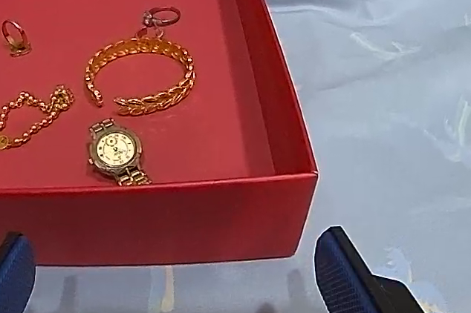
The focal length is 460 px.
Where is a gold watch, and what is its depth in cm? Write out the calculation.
Pixel: (117, 153)
Endpoints: (89, 161), (141, 148)
Apparent size = √((141 − 89)² + (161 − 148)²) = 54 px
Physical size ≈ 2.3 cm
Depth = focal length × physical size ÷ apparent size = 460 × 2.3 ÷ 54 = 19.6 cm
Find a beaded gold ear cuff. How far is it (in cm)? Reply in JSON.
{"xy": [149, 38], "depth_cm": 26.0}
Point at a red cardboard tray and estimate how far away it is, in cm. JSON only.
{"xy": [228, 159], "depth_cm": 20.1}
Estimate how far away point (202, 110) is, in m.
0.226
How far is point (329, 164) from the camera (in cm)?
19.7
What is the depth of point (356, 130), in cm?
21.0
